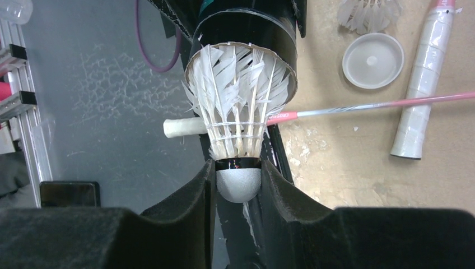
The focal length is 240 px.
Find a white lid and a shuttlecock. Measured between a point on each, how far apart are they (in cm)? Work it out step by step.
White lid: at (373, 58), depth ≈ 29.3 cm
Shuttlecock: at (367, 16), depth ≈ 28.8 cm
Offset across the image ≈ 5.0 cm
Depth offset = 29.3 - 28.8 = 0.5 cm
Distance = sqrt(offset across the image^2 + depth offset^2) = sqrt(5.0^2 + 0.5^2) = 5.0 cm
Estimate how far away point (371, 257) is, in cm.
3.0
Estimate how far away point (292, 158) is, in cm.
34.3
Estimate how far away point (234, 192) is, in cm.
13.1
